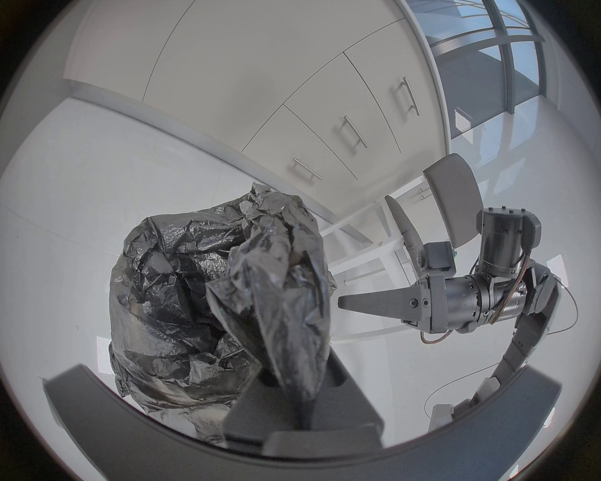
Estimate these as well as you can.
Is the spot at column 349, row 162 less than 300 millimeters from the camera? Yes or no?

no

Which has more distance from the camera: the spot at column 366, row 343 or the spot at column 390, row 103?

the spot at column 366, row 343

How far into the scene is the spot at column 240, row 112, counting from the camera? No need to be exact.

approx. 388 millimeters

